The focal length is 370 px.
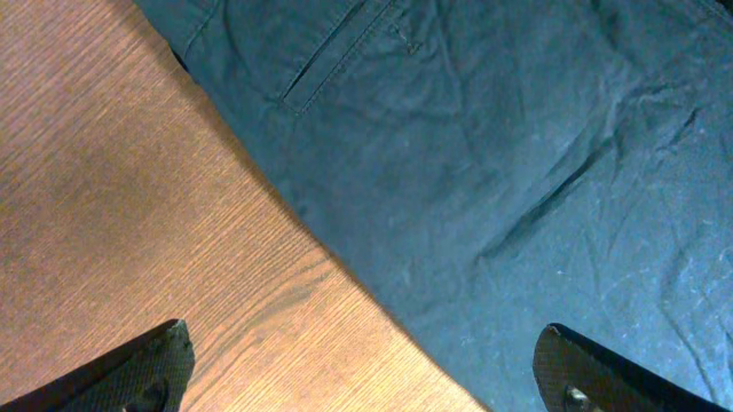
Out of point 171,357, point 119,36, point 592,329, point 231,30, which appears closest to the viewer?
point 171,357

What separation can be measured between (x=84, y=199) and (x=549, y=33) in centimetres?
30.9

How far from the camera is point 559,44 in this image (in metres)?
0.233

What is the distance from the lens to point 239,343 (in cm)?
24.8

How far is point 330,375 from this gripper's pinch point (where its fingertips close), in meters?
0.185

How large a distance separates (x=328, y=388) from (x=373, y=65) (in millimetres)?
217

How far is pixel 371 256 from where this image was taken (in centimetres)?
23.6

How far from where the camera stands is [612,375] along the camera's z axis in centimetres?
6.8

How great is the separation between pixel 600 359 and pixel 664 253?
255 millimetres

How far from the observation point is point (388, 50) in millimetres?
222

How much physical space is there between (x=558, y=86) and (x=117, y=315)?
0.319 m

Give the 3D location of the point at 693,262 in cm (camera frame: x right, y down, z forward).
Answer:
(23.9, 4.2, 26.6)

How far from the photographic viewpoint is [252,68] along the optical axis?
21.0 cm

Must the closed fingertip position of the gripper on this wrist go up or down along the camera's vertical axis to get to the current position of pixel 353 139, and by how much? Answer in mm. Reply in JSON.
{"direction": "up", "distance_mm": 74}

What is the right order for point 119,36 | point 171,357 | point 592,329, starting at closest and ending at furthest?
point 171,357 < point 119,36 < point 592,329

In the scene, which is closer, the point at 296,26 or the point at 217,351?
the point at 296,26

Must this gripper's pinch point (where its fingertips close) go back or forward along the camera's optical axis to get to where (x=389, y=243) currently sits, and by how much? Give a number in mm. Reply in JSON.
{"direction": "forward", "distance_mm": 142}

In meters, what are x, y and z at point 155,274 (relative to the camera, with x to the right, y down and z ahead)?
(-0.134, 0.045, 0.238)

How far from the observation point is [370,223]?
0.233 m

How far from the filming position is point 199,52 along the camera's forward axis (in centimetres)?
20.3

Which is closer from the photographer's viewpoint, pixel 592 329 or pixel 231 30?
pixel 231 30

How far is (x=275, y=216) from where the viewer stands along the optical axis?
0.803 feet

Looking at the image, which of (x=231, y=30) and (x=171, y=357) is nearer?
(x=171, y=357)

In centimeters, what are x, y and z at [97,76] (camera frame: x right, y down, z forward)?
(-16.2, -7.9, 22.5)

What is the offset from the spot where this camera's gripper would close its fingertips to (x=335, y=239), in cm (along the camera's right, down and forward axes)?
(-1.7, -1.3, 13.7)

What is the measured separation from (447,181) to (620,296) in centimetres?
15.7

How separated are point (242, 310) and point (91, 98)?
162 mm
